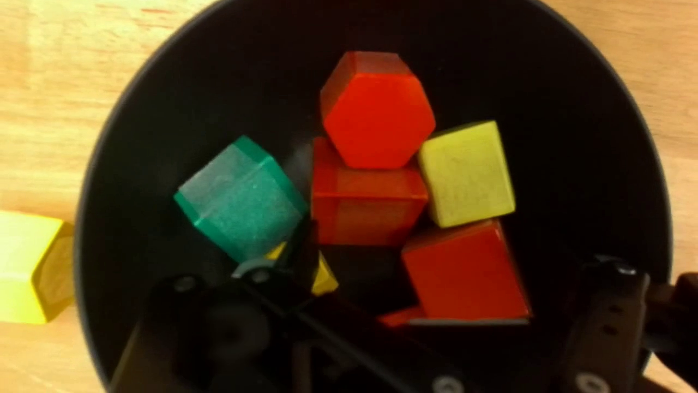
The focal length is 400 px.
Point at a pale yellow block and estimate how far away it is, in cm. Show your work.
Location: (468, 178)
Opposite edges: (455, 129), (477, 220)
Apparent size = sqrt((477 - 455)^2 + (220 - 129)^2) = 94 px
Actual size: about 3.4 cm
Distance = focal length * actual size / apparent size = 400 * 3.4 / 94 = 14.5 cm
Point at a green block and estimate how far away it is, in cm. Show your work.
Location: (240, 199)
Opposite edges: (206, 236), (283, 172)
Apparent size = sqrt((283 - 206)^2 + (236 - 172)^2) = 100 px
Actual size: about 3.5 cm
Distance = focal length * actual size / apparent size = 400 * 3.5 / 100 = 14.0 cm
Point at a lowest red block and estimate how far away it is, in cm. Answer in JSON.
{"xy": [468, 278], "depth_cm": 14.8}
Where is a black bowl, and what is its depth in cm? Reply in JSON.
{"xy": [87, 190], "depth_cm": 10.5}
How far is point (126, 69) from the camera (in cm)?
16.9
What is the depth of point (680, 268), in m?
0.191
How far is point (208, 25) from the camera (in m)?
0.107
